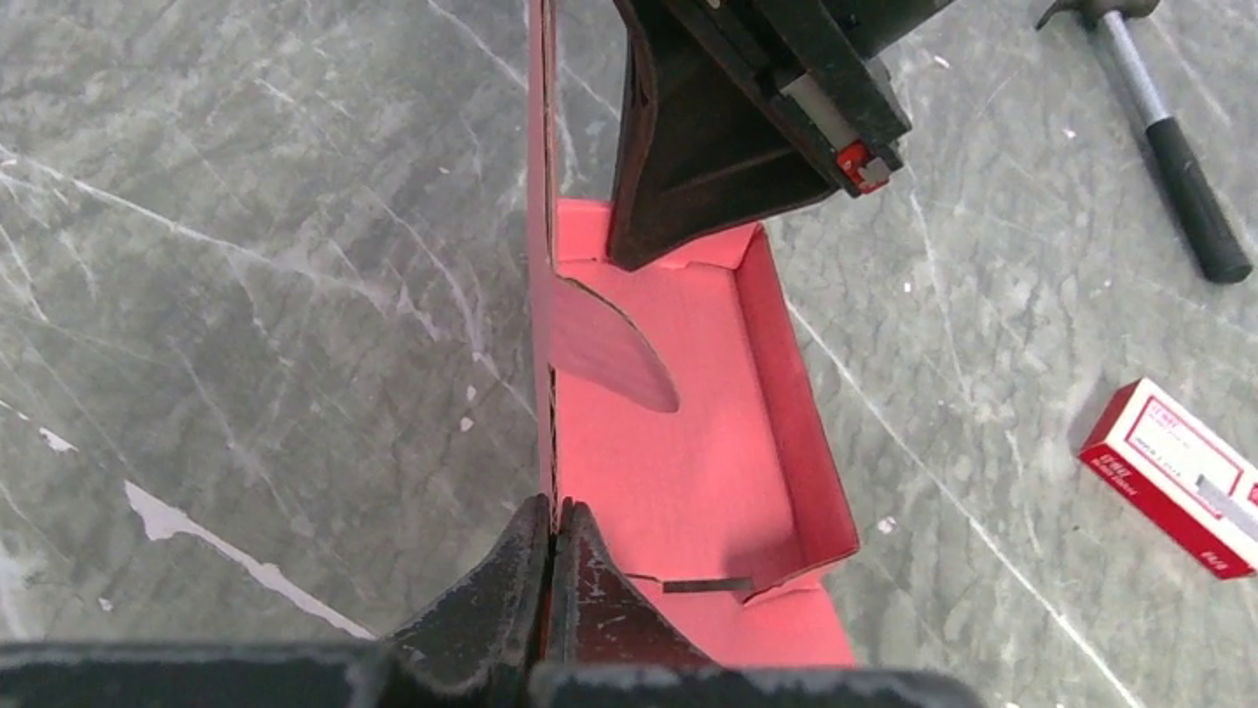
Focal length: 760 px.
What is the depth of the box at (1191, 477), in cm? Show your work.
Physical size ≈ 4.1 cm
Edges: (1153, 522), (1223, 441)
Apparent size = √((1223 − 1153)² + (522 − 441)²) = 107 px
Depth = focal length × physical size ÷ apparent size = 760 × 4.1 ÷ 107 = 29.1 cm
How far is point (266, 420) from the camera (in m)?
0.230
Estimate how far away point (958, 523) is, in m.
0.262
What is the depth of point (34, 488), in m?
0.211
